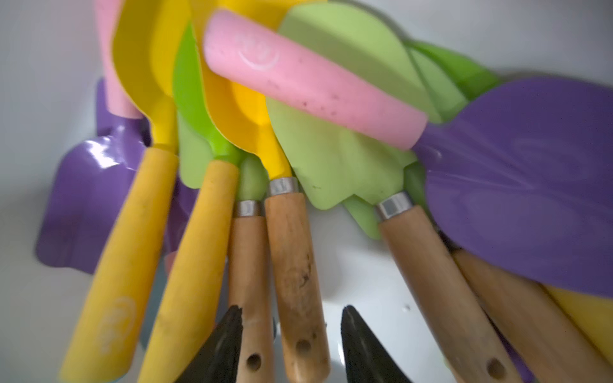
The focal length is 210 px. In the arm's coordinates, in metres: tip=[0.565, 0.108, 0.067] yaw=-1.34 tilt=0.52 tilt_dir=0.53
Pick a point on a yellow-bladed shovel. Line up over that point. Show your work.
Yellow-bladed shovel: at (291, 252)
Spot straight below the gripper: (296, 315)
Error right in the image ≈ -0.002 m
Error up in the image ≈ 0.025 m
Image right, in the arm's axes = (cos(yaw), sin(yaw)) = (cos(-1.34), sin(-1.34)) = (0.229, -0.973)
Image up, in the arm's axes = (-sin(yaw), cos(yaw)) = (0.973, 0.229)
Move = error right × image right + error up × image up = -0.002 × (0.229, -0.973) + 0.025 × (0.973, 0.229) = (0.024, 0.008) m
New position = tip + move = (0.565, 0.108) + (0.024, 0.008) = (0.589, 0.116) m
Distance to move = √(0.024² + 0.008²) = 0.025 m
Already lined up (within 0.02 m)? 0.025 ≥ 0.02, so no
